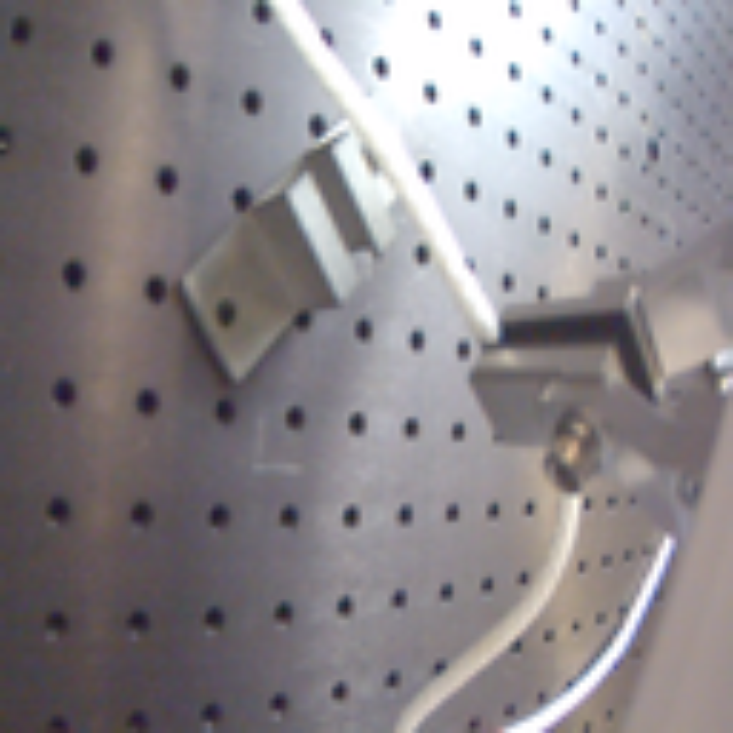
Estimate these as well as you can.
Question: closest to cam between the surface at <128, 226> and the surface at <415, 409>?
Answer: The surface at <128, 226>

Question: Quick one: depth of the surface at <168, 489> (centimetres)?
Answer: Approximately 16.8 centimeters

Question: So how much further back is the surface at <712, 54> than the surface at <546, 661>, then (centimetres)?
Answer: Approximately 13.2 centimeters

Question: Any idea how far the surface at <712, 54> is from the surface at <123, 249> (centimetres)?
Answer: Approximately 45.6 centimeters

Question: Please tell me the depth of the surface at <123, 249> as seen from the camera. (in centimetres)
Answer: Approximately 15.8 centimeters

